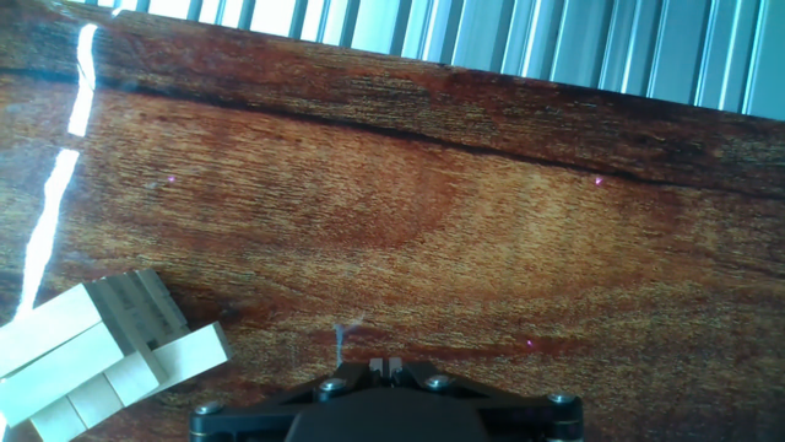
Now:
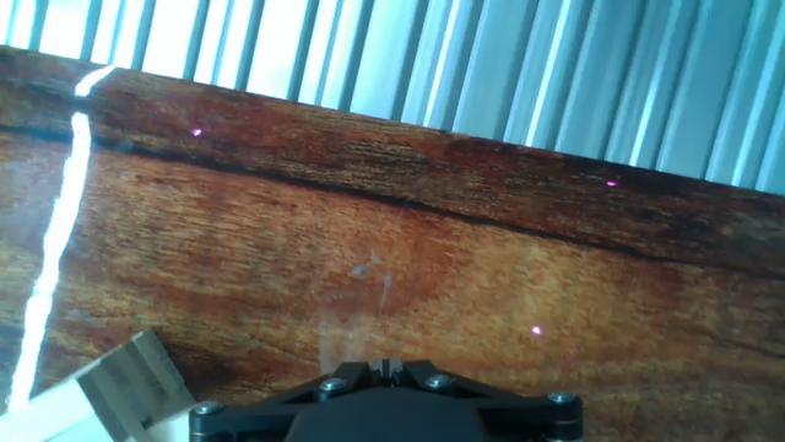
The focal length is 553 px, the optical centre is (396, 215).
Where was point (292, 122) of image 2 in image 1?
[295, 58]
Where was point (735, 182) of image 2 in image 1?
[722, 106]
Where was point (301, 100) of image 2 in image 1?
[303, 37]
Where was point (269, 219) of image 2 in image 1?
[273, 154]
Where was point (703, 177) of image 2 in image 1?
[691, 102]
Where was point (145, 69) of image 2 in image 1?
[151, 11]
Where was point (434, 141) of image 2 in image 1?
[434, 74]
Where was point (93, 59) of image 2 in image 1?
[100, 3]
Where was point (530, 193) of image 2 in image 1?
[529, 122]
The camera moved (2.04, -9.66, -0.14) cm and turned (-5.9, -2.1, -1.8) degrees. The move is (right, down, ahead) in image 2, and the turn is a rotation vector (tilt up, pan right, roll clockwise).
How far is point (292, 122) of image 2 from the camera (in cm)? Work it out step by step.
Same point in image 1: (295, 58)
Lens distortion: small
With the camera's turn undone = (295, 58) rotated by (5.9, 2.1, 1.8) degrees = (319, -7)
Shift in y = -7 − 122 = -129 px
Pixels from centre = -7 − 215 = -222 px
Depth = (focal length × move down − pixels from centre × move ahead) ÷ shift = (553 × (-9.66) − (-222) × (-0.14)) ÷ (-129) = (-5341.98 − 31.08) ÷ (-129) = -5373.06 ÷ (-129) = 41.7 cm
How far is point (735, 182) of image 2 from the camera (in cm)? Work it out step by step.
Same point in image 1: (722, 106)
Lens distortion: small
With the camera's turn undone = (722, 106) rotated by (5.9, 2.1, 1.8) degrees = (763, 53)
Shift in y = 53 − 182 = -129 px
Pixels from centre = 53 − 215 = -162 px
Depth = (focal length × move down − pixels from centre × move ahead) ÷ shift = (553 × (-9.66) − (-162) × (-0.14)) ÷ (-129) = (-5341.98 − 22.68) ÷ (-129) = -5364.66 ÷ (-129) = 41.6 cm
